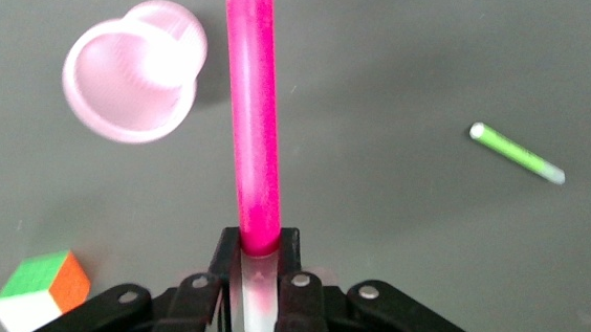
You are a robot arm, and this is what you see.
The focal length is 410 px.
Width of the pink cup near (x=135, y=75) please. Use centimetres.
Roughly 9.0 centimetres.
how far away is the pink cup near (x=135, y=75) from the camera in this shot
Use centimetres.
The depth is 38.2 centimetres.
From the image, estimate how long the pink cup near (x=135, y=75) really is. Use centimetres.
13.1 centimetres or so.
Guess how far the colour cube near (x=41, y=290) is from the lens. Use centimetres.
Maybe 42.5 centimetres.
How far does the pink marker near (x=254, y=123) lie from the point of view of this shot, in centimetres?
I'd estimate 13.5 centimetres.
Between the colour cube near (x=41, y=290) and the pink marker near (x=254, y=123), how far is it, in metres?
The distance is about 0.424 metres.
